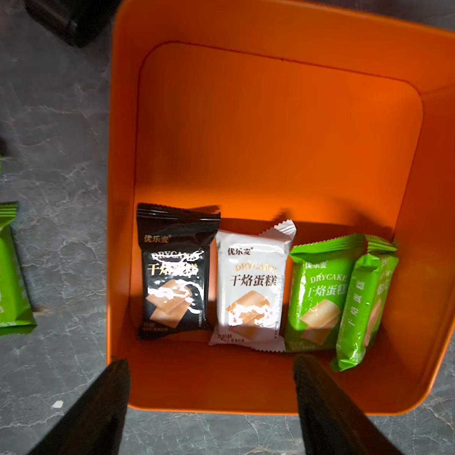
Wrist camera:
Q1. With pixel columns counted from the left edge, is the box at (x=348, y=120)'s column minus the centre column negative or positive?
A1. positive

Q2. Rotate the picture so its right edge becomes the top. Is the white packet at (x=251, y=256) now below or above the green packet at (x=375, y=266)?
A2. below

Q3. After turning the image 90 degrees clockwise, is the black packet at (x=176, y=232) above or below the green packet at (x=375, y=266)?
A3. above

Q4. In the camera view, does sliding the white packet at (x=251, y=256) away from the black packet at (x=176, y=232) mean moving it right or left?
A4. right

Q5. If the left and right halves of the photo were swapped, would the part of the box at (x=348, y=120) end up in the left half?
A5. yes

